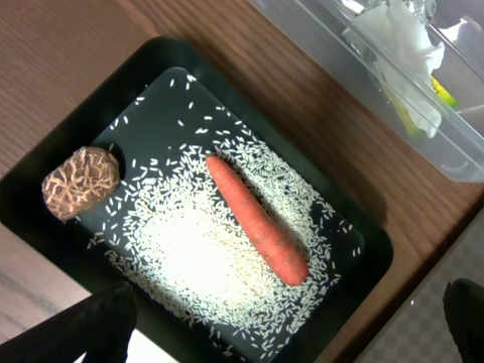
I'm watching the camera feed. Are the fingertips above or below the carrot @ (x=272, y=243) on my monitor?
Below
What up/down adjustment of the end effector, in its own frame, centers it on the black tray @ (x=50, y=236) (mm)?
83 millimeters down
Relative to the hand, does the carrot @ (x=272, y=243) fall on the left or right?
Left
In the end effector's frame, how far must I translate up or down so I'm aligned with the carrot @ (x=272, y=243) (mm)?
96 millimeters down
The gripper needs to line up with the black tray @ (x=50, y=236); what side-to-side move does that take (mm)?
195 millimeters left
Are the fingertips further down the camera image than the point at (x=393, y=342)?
No
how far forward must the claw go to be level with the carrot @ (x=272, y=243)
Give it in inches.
Approx. 6 inches
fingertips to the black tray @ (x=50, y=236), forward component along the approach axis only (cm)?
Approx. 15 centimeters
